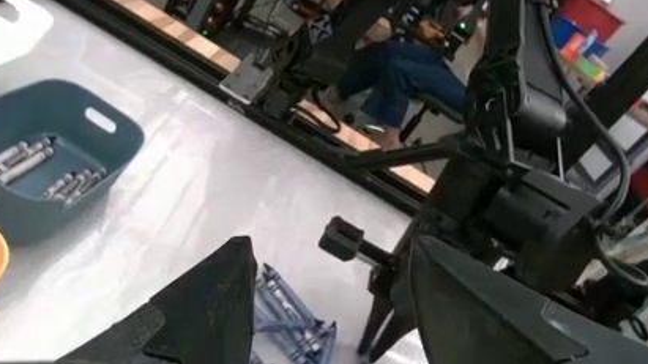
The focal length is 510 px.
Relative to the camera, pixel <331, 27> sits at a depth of 639 millimetres.
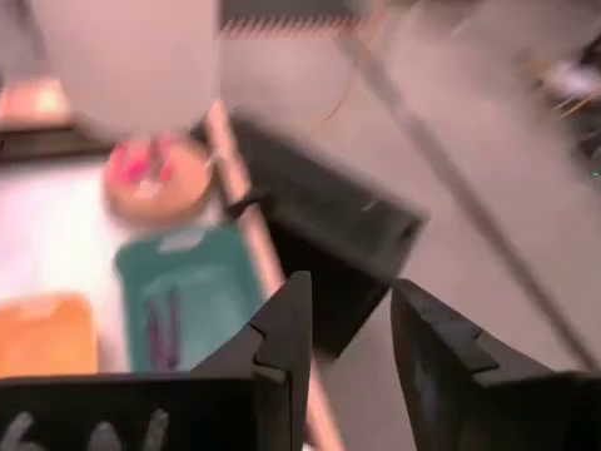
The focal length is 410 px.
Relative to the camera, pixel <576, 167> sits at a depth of 2343 millimetres.
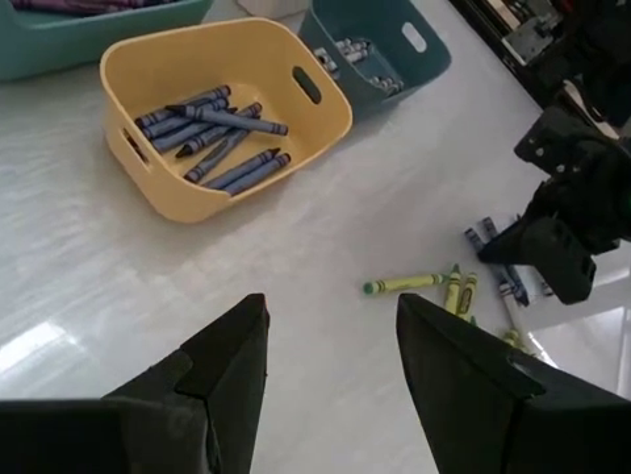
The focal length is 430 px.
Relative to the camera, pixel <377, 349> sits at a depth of 308 millimetres.
